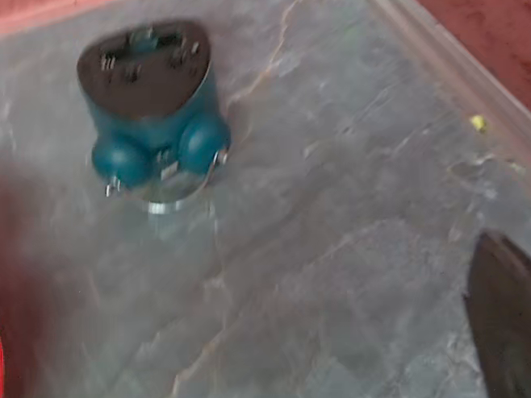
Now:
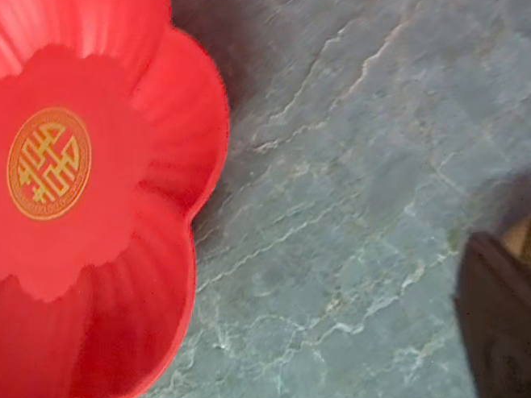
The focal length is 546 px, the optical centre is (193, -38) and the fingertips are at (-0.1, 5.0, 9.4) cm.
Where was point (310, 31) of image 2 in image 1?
[125, 333]
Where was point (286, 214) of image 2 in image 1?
out of view
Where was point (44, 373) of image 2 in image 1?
out of view
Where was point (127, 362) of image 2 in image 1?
out of view
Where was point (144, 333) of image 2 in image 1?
out of view
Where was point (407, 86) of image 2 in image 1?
out of view
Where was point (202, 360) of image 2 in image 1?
out of view
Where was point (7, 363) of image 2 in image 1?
out of view
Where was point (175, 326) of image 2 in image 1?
out of view
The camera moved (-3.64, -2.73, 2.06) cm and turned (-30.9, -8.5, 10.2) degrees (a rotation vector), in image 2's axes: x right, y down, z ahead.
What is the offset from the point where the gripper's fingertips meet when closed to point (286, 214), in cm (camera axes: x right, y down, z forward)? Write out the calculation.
Same point in image 1: out of view, so can't triangulate
Depth by eye ≈ 27.4 cm
Right of the camera ≈ 4.7 cm
Down from the camera ≈ 11.9 cm
From the fingertips = (right, down, depth) − fingertips = (4.7, 11.9, 27.4) − (-0.1, 5.0, 9.4) = (4.8, 6.9, 18.0) cm
If I closed now, would that point be between the fingertips? no
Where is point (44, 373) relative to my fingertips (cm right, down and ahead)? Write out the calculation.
Same point in image 1: out of view, so can't triangulate
Depth by eye ≈ 26.4 cm
Right of the camera ≈ -7.2 cm
Down from the camera ≈ 18.7 cm
From the fingertips = (right, down, depth) − fingertips = (-7.2, 18.7, 26.4) − (-0.1, 5.0, 9.4) = (-7.1, 13.7, 17.0) cm
If I closed now, would that point be between the fingertips? no
